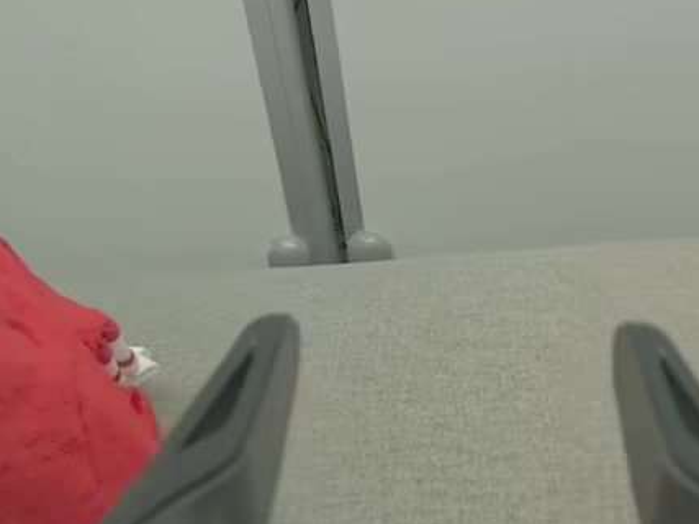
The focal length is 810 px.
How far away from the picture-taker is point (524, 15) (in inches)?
23.16

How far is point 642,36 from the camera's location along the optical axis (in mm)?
582

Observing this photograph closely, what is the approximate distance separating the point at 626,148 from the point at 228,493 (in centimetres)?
60.0

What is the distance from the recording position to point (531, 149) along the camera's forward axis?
2.087 feet

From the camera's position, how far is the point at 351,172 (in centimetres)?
67.0

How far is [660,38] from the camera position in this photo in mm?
580

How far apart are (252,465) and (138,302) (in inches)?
12.68

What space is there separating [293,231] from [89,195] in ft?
0.566

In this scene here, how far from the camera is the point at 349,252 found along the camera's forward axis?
0.704 metres

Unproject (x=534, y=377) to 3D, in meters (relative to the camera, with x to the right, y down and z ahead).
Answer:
(0.067, 0.042, 0.284)

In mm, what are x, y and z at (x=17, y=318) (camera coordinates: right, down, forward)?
(-83, 14, 214)

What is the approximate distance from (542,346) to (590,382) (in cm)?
2.9

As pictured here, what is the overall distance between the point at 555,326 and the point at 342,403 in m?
0.094

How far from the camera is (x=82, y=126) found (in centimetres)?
68.4

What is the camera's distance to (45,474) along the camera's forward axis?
18.9 cm

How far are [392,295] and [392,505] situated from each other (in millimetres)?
142

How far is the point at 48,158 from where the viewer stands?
2.301 feet

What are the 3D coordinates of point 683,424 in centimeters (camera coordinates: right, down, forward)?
(3.7, 1.8, 8.3)
